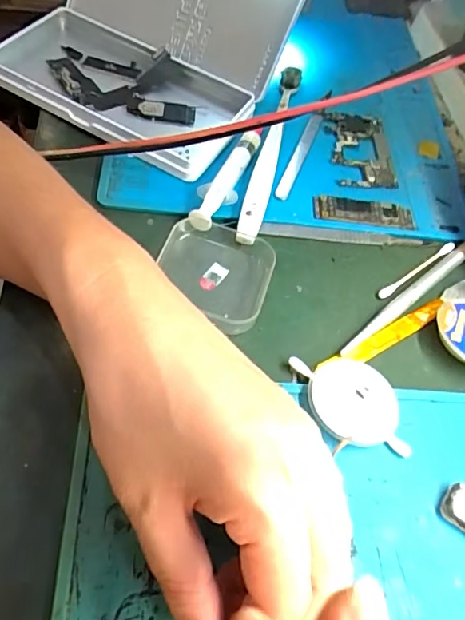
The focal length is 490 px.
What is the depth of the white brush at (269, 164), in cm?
33.4
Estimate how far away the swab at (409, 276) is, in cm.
29.9
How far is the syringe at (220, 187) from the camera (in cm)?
31.3
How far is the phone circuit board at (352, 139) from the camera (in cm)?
34.6
